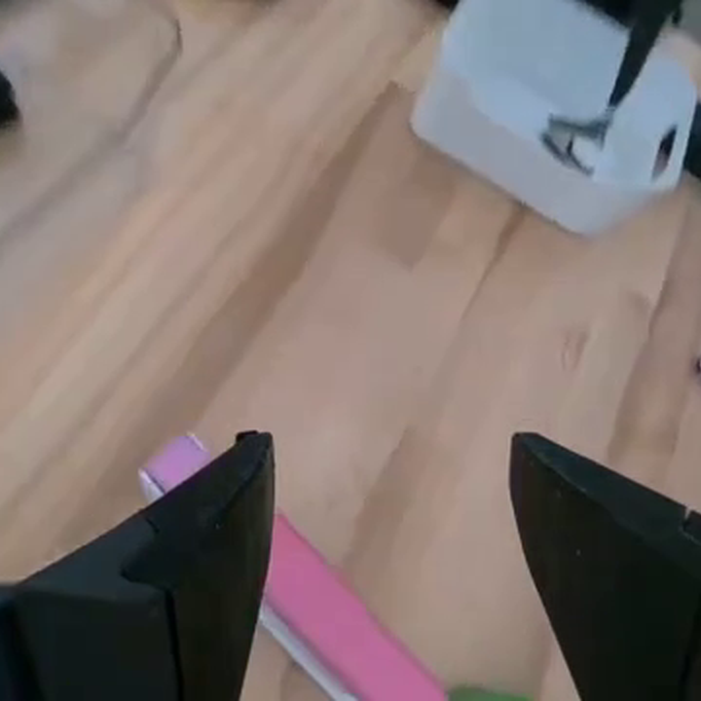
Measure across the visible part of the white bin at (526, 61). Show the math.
Actual span ≈ 19.5 cm
Edges: (444, 35), (678, 179)
Apparent span = √((678 − 444)² + (179 − 35)²) = 275 px
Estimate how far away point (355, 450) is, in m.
0.386
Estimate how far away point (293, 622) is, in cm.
27.7
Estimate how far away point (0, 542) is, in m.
0.314
